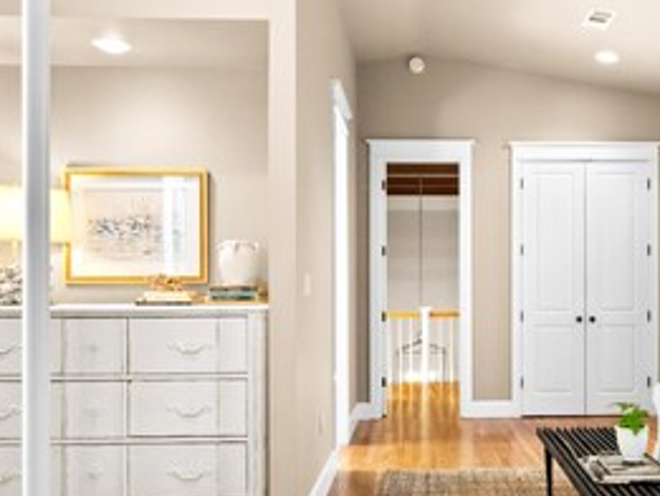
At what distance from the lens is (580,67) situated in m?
6.65

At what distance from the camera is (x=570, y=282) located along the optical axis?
7.00m

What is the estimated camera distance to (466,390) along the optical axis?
705 cm

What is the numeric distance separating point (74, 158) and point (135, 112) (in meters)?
0.38

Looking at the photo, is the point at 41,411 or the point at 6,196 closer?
the point at 41,411

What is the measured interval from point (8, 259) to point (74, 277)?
1.02 ft

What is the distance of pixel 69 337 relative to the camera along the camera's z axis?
3.81 meters

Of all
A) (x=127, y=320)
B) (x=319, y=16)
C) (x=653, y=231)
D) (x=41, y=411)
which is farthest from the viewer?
(x=653, y=231)

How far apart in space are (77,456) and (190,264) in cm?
122

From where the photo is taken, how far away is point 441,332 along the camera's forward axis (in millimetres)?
9846

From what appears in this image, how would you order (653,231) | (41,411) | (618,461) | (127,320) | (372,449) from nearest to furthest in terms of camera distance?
(41,411), (618,461), (127,320), (372,449), (653,231)

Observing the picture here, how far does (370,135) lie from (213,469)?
4.04m

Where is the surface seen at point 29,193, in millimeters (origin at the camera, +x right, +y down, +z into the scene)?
(-477, -83, 1492)

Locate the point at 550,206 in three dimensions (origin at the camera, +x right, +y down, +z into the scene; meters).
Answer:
(1.83, -0.34, 7.04)

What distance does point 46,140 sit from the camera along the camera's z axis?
1543 mm

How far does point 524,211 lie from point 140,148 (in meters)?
3.49

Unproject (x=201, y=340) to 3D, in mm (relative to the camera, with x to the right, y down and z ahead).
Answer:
(-528, 396, 3739)

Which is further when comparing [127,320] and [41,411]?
[127,320]

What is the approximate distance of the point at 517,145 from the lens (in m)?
7.07

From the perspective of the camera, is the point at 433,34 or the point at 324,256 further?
the point at 433,34

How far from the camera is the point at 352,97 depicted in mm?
6864

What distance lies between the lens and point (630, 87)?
6.95 metres

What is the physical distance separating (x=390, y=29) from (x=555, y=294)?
2495 millimetres
